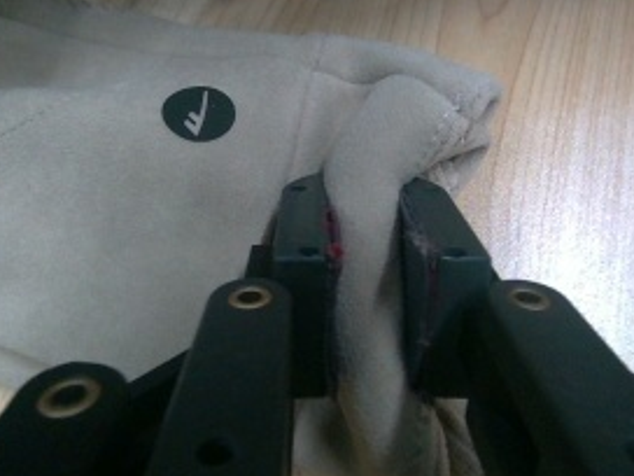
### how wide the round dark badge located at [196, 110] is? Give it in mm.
Approx. 15 millimeters

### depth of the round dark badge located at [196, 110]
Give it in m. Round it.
Approx. 0.11 meters

